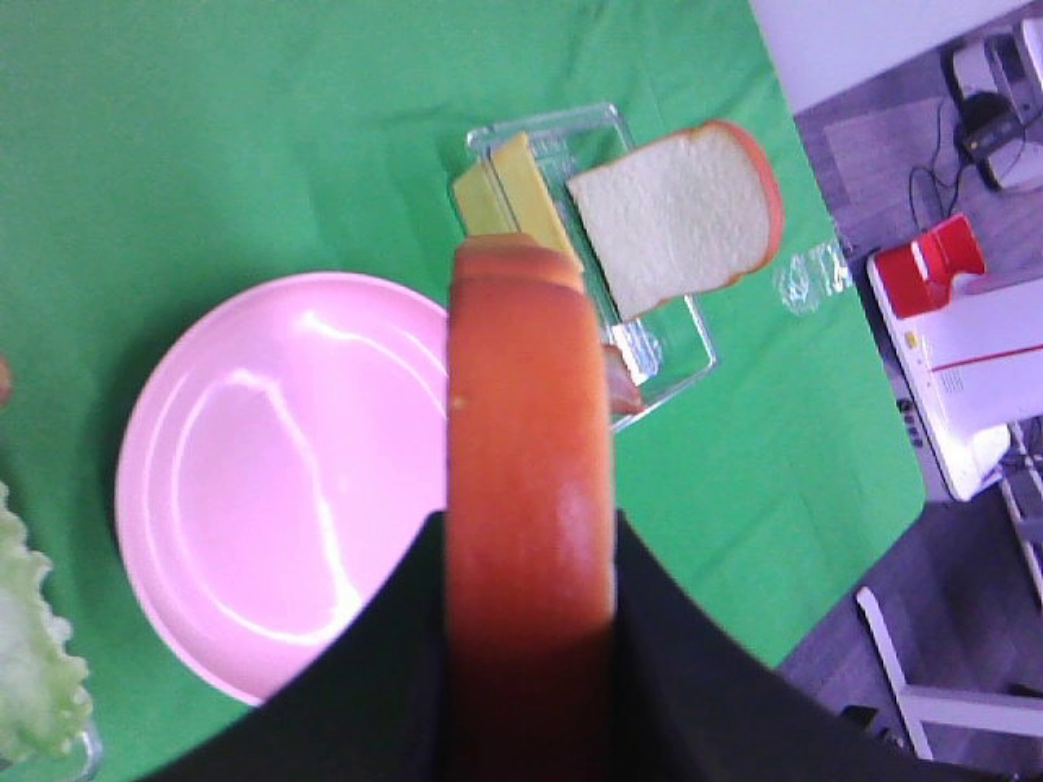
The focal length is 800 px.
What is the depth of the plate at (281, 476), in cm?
36.8
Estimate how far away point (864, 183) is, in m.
2.31
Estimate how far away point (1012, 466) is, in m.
2.10
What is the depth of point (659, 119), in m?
0.65
